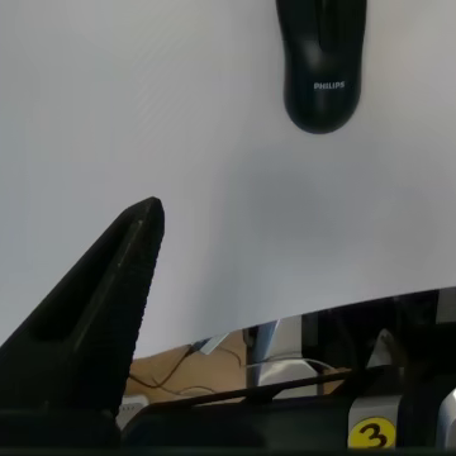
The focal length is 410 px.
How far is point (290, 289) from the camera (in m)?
0.365
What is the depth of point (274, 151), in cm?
31.8
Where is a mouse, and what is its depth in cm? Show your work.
Pixel: (322, 63)
Endpoints: (285, 67), (361, 67)
Apparent span = 361 - 285 = 76 px
Actual span: about 5.1 cm
Distance from the camera = focal length * actual span / apparent span = 410 * 5.1 / 76 = 27.5 cm
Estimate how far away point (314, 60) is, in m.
0.266
